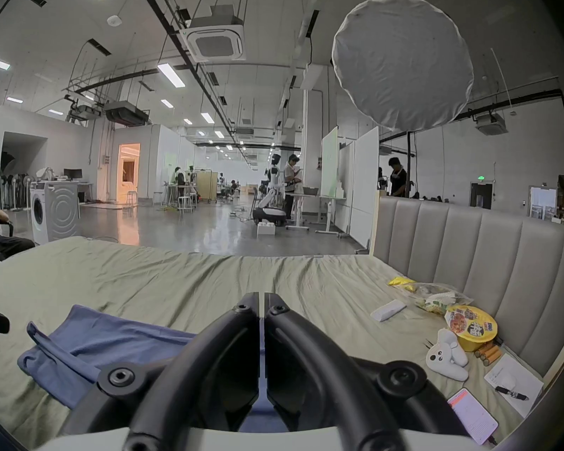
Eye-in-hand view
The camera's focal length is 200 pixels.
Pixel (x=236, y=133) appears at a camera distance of 23.0ft.
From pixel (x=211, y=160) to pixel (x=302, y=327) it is 25.2ft.
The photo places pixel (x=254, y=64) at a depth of 16.3ft.
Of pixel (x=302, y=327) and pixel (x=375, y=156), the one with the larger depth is pixel (x=375, y=156).
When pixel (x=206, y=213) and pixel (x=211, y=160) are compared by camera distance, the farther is pixel (x=211, y=160).
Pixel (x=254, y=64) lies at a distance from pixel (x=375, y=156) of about 17.6ft.
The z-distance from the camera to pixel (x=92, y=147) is 14.7ft.
